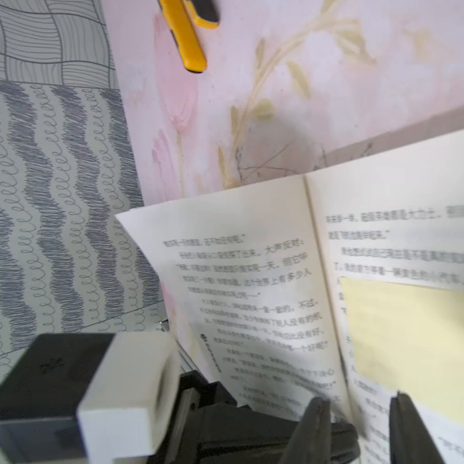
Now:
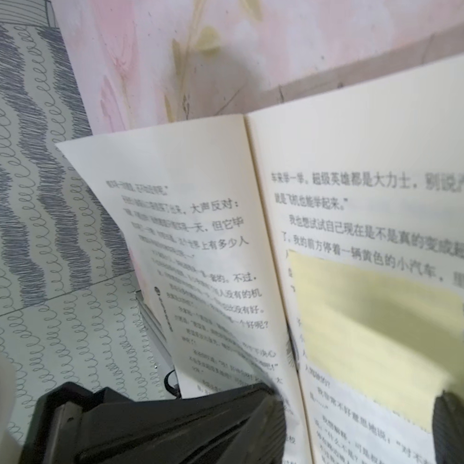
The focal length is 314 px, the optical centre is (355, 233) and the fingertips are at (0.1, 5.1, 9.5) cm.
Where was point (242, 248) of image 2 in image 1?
[307, 278]
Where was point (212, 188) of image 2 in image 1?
[283, 232]
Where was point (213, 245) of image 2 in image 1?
[282, 279]
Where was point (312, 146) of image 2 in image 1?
[359, 194]
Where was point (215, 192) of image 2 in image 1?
[286, 234]
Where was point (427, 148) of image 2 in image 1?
[444, 189]
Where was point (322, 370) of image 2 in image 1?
[370, 381]
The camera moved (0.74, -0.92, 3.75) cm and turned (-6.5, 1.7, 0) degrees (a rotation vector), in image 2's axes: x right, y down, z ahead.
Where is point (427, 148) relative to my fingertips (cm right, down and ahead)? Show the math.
In image 1: (444, 189)
Lens distortion: small
Without the rotation = (444, 189) rotated by (6.5, -1.7, 0) degrees = (436, 152)
Disparity in x = 436 − 427 = 9 px, too small to triangulate
Depth ≈ 7.7 cm
Right of the camera = (x − centre x) × depth / focal length = (427 − 355) × 7.7 / 314 = 1.8 cm
Down from the camera = (y − centre y) × depth / focal length = (148 − 233) × 7.7 / 314 = -2.1 cm
Offset = (right, down, depth) − fingertips = (1.8, -2.1, 7.7) − (0.1, 5.1, 9.5) = (1.7, -7.2, -1.8) cm
Between the fingers? no
